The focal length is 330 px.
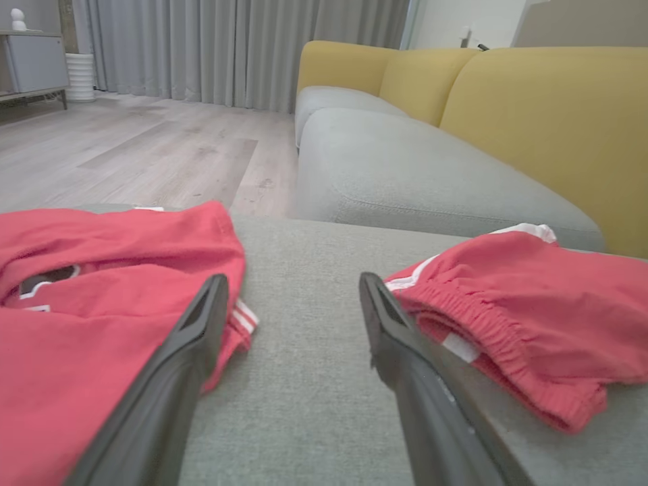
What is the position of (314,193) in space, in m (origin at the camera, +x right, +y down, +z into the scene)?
(-0.020, -0.105, 0.704)

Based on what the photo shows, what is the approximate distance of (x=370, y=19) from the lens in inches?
125.15

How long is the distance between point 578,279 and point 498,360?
149 mm

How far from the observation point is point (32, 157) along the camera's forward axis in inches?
54.22

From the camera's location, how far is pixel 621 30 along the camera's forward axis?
3.588 ft

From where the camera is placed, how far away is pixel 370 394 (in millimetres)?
178

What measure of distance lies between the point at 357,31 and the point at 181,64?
1.727m

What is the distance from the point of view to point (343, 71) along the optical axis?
2.641m

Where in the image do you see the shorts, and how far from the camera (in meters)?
(562,304), 0.211 meters

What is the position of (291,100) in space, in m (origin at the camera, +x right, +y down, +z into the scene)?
(-0.335, -1.472, 3.435)

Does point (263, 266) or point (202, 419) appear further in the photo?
point (263, 266)

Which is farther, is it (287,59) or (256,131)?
(287,59)

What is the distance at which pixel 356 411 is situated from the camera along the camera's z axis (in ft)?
0.550

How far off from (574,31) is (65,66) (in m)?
2.937

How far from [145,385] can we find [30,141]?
2.191 meters

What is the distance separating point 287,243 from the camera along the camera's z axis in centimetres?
31.9

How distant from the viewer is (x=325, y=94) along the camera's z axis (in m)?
1.962

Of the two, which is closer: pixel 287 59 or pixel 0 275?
pixel 0 275
